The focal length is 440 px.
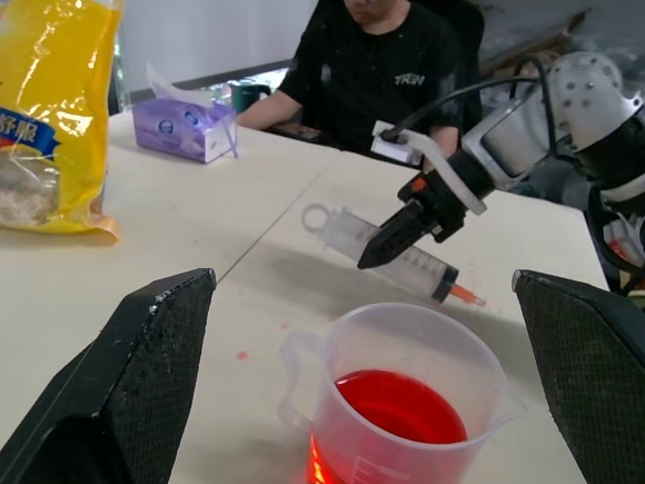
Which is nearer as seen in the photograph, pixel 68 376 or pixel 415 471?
pixel 68 376

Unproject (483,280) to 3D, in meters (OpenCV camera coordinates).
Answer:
(0.164, 0.040, 0.448)

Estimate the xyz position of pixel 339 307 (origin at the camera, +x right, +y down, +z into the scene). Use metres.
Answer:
(0.014, 0.058, 0.385)

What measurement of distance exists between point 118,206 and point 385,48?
76.9 cm

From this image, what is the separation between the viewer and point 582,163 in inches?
13.11

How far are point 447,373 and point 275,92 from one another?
938 millimetres

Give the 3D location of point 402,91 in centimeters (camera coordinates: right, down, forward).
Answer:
(18.6, -35.5, 104.1)

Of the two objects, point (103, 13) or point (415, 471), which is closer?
point (415, 471)

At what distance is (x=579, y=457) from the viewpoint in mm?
75

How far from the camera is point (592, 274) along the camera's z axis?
495mm

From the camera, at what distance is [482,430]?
212 millimetres

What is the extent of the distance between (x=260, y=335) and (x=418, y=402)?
0.142m

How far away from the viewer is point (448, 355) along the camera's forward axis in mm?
246

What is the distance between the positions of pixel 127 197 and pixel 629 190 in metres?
0.477

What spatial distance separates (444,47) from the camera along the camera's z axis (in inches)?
40.42

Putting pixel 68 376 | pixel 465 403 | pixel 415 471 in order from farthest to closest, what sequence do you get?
pixel 465 403 → pixel 415 471 → pixel 68 376

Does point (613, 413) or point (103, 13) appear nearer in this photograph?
point (613, 413)

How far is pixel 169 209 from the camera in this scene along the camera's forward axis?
484mm

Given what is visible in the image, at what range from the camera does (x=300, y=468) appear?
0.255 m

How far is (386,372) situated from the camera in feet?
0.853

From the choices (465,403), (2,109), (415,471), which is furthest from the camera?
(2,109)

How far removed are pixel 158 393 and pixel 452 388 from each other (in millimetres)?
207

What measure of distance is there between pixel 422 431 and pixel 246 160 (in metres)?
0.483
